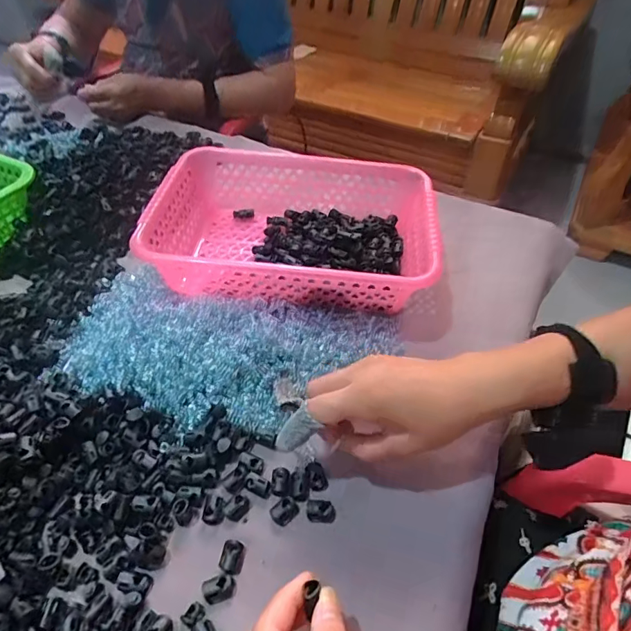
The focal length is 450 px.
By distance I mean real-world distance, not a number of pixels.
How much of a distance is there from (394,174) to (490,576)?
0.447 metres

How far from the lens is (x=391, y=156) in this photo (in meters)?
1.429

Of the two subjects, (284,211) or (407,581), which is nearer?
(407,581)

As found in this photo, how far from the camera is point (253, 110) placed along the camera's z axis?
1065mm

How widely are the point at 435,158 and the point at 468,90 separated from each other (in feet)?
1.930

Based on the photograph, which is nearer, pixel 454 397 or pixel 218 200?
pixel 454 397

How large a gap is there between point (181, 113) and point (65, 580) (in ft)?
2.738

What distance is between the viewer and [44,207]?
56.8 centimetres

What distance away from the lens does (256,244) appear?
57.4 centimetres

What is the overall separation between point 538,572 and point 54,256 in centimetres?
58.7

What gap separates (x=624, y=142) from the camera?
43.21 inches

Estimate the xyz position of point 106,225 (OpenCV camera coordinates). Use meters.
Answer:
(-0.260, -0.112, 0.565)

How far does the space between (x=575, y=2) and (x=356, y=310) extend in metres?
1.093

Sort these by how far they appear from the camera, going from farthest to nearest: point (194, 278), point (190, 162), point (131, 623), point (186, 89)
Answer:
point (186, 89) → point (190, 162) → point (194, 278) → point (131, 623)

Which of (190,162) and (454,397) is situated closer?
(454,397)

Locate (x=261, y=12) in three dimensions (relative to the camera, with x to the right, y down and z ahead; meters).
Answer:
(-0.104, -0.591, 0.882)

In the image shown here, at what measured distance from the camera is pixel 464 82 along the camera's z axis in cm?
165.7

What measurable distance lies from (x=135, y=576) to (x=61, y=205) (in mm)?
448

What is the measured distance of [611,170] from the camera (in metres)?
1.146

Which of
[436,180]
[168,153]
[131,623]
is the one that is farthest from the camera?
[436,180]

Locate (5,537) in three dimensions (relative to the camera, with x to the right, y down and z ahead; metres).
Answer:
(-0.222, 0.159, 0.325)

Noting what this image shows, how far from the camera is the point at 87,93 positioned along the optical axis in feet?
2.643

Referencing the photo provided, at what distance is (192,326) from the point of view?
0.427 m
